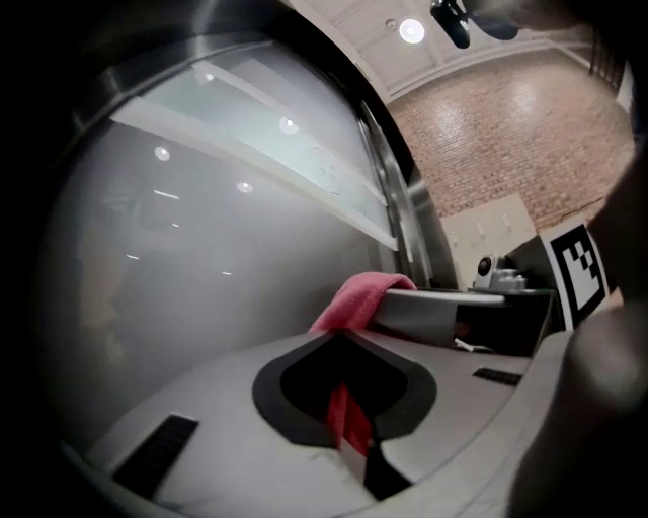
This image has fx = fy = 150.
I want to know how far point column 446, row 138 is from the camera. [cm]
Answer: Roughly 170.1 cm.
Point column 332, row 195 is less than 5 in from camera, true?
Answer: No
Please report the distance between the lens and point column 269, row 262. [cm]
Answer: I'd say 18.7 cm.
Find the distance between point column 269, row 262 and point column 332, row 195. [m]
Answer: Best guess: 0.217 m.
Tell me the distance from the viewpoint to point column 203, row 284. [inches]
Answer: Estimated at 5.0 in.
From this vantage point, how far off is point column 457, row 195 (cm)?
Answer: The depth is 158.0 cm.
